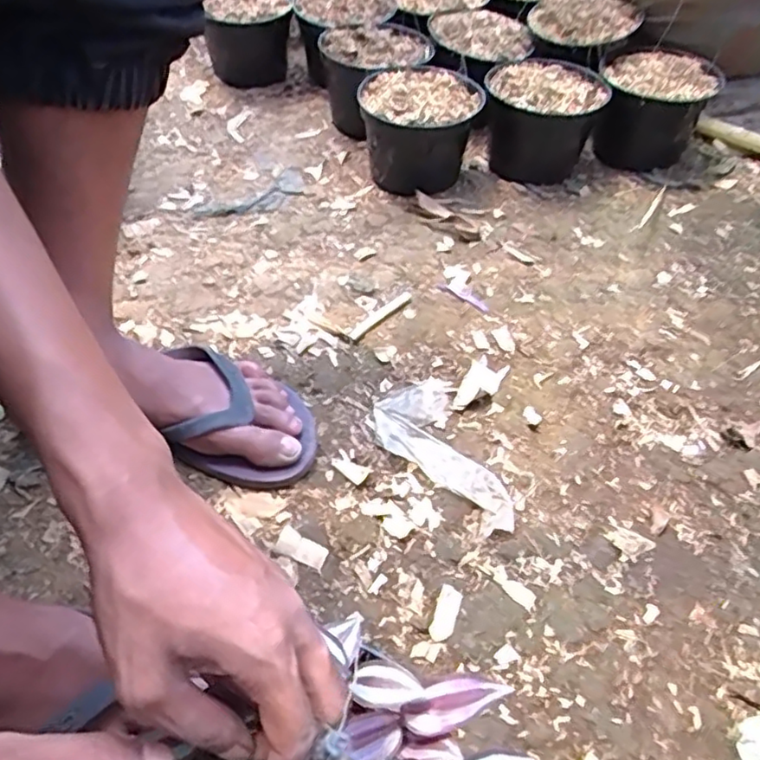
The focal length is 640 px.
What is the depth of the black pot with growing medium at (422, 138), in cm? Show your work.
Opposite edges: (426, 66), (426, 194)
Actual size ≈ 16.2 cm
Size in pixels = 194 − 66 = 128 px
Distance = focal length × actual size ÷ size in pixels = 640 × 16.2 ÷ 128 = 81.0 cm
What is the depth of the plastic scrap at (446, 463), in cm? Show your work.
Opposite edges: (402, 388), (486, 536)
Actual size ≈ 14.9 cm
Size in pixels = √((486 − 402)² + (536 − 388)²) = 170 px
Distance = focal length × actual size ÷ size in pixels = 640 × 14.9 ÷ 170 = 56.1 cm
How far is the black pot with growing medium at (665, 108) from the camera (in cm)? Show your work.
Opposite edges: (602, 76), (723, 76)
Actual size ≈ 15.7 cm
Size in pixels = 723 − 602 = 121 px
Distance = focal length × actual size ÷ size in pixels = 640 × 15.7 ÷ 121 = 83.0 cm
